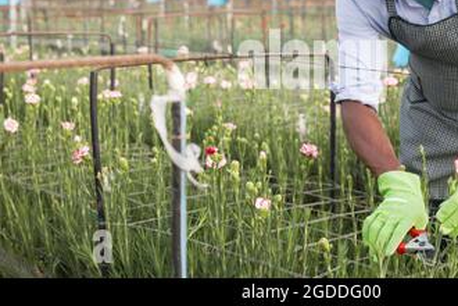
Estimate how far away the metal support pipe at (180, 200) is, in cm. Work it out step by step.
Edges: (178, 101), (180, 277)
Real size ≈ 32.2 cm
Size in pixels = √((180 − 178)² + (277 − 101)²) = 176 px
Focal length ≈ 840 px
Depth = focal length × real size / size in pixels = 840 × 32.2 / 176 = 153.7 cm
